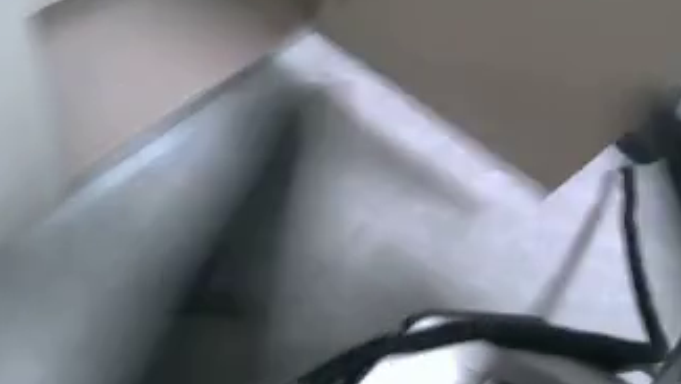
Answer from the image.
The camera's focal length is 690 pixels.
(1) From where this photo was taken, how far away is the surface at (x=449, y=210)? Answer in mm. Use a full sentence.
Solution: Measured from the camera, the surface at (x=449, y=210) is 1006 mm away.
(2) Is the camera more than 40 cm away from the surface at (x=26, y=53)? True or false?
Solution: true
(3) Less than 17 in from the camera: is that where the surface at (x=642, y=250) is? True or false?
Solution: false
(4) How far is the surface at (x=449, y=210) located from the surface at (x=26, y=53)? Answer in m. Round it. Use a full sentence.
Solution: In the real scene, the surface at (x=449, y=210) and the surface at (x=26, y=53) are separated by 0.65 m, point to point.
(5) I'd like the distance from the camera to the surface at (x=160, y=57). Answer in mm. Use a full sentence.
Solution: The surface at (x=160, y=57) appears at a camera distance of 769 mm.
